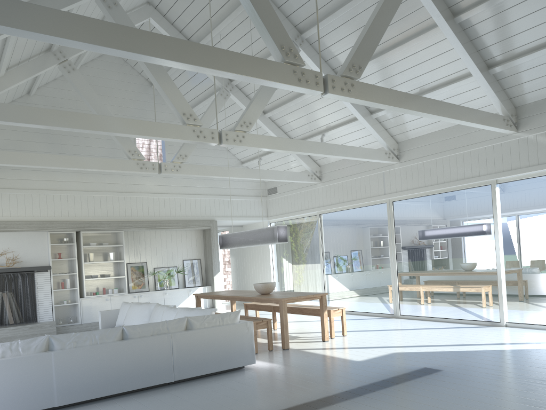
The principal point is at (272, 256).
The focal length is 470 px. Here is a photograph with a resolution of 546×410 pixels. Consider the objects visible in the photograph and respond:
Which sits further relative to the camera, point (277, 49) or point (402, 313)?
point (402, 313)

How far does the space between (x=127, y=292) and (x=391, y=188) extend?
20.5 ft

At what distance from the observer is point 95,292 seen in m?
10.5

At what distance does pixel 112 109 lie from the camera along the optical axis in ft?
34.9

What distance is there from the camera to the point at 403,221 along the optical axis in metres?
9.27

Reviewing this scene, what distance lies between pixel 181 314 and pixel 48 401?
93.2 inches

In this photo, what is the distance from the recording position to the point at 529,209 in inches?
289

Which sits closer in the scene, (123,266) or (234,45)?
(234,45)

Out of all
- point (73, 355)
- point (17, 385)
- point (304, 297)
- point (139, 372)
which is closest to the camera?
point (17, 385)

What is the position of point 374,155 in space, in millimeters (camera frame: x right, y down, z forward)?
(1897, -1905, 8827)

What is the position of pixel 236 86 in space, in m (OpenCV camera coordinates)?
(-0.77, -3.58, 9.92)

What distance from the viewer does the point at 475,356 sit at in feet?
18.9

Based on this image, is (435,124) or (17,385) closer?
(17,385)

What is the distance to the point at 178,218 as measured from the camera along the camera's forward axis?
11.4 metres

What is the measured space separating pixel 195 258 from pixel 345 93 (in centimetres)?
763

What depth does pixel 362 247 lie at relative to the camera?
1021 cm

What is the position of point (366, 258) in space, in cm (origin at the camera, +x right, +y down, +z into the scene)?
(202, 3, 1012)

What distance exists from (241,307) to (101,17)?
8176mm

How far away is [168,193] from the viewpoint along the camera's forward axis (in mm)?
11336

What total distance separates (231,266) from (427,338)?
27.9 feet

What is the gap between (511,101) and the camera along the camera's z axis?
24.0ft

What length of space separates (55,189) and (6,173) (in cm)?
94

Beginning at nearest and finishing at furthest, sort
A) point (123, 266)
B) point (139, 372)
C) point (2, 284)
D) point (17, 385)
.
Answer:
point (17, 385) → point (139, 372) → point (2, 284) → point (123, 266)
